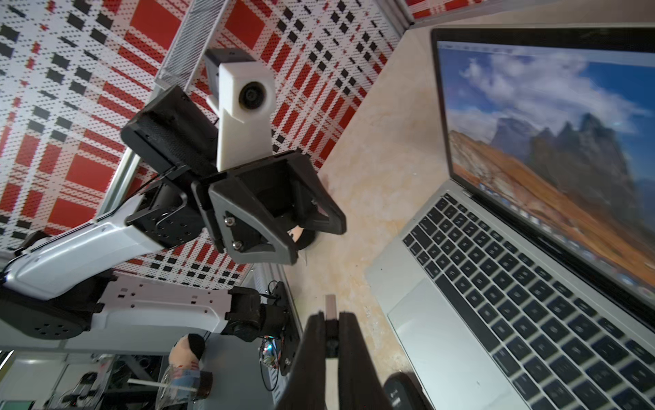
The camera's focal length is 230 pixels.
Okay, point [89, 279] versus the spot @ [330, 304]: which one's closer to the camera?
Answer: the spot @ [330, 304]
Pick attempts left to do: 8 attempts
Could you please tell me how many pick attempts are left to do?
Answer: 8 attempts
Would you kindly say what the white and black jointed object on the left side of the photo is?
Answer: A robot arm
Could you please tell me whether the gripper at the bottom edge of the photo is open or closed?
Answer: Closed, or nearly so
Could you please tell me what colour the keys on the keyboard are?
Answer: The keys on the keyboard are black.
